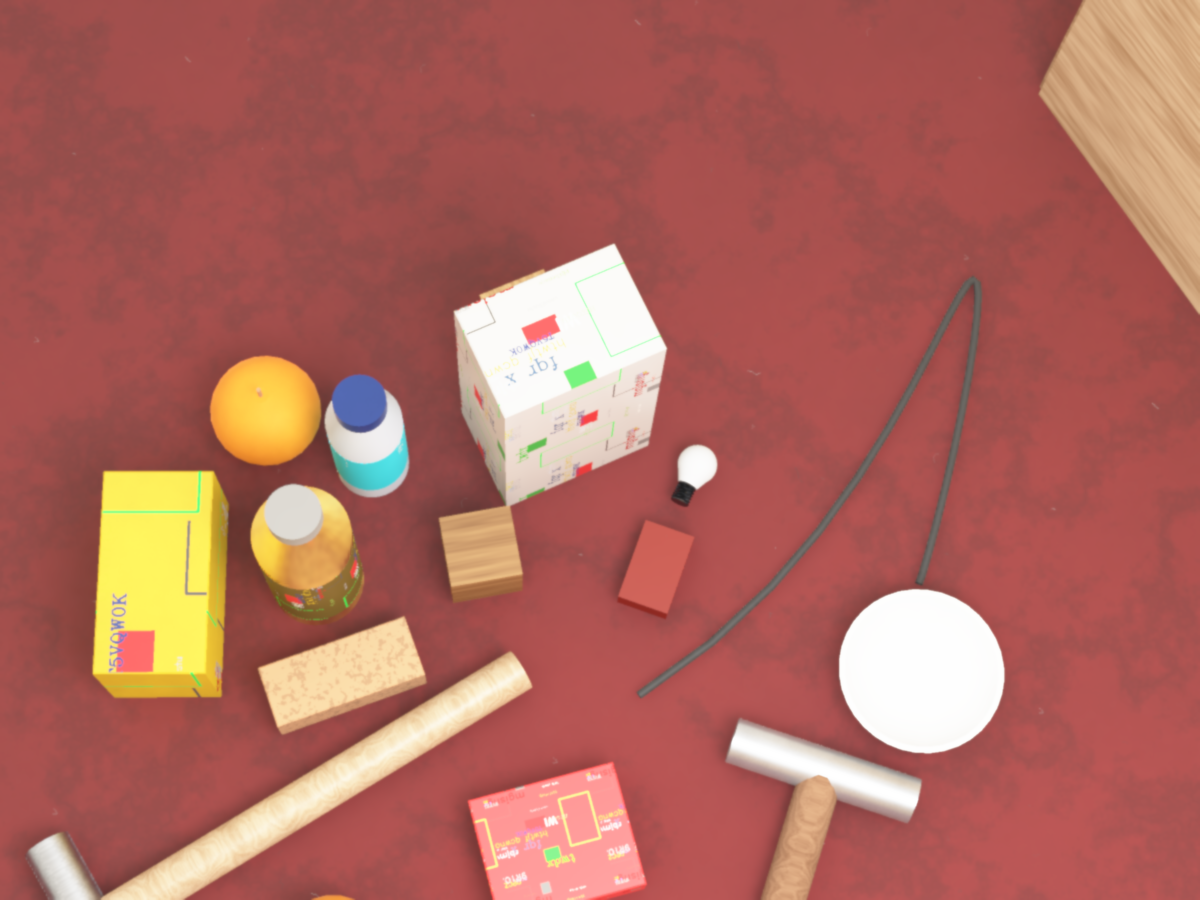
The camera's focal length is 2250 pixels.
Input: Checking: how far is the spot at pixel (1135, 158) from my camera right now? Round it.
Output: 1.4 m
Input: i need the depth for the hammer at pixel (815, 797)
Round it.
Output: 1.3 m
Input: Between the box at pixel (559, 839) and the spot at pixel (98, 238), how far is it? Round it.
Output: 0.5 m
